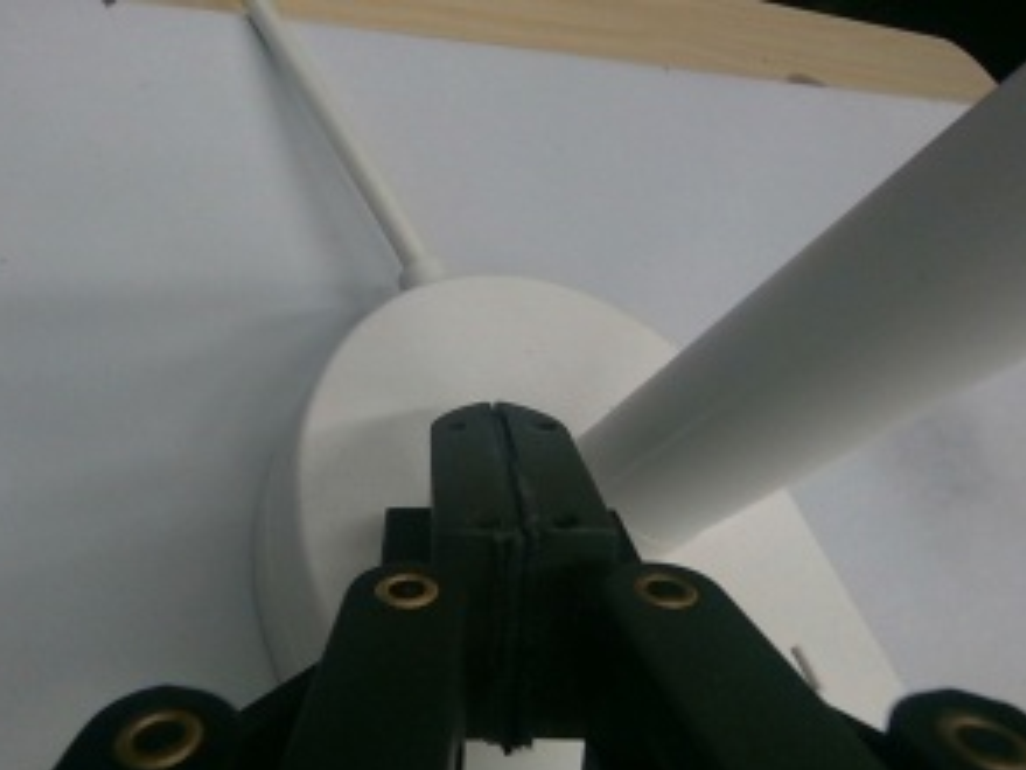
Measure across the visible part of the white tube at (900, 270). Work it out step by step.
Actual size ≈ 2.0 cm
Edges: (850, 210), (984, 372)
Size in pixels = √((984 - 850)² + (372 - 210)²) = 210 px
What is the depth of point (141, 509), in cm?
12.9
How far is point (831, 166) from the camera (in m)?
0.30
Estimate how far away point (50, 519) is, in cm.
12.3
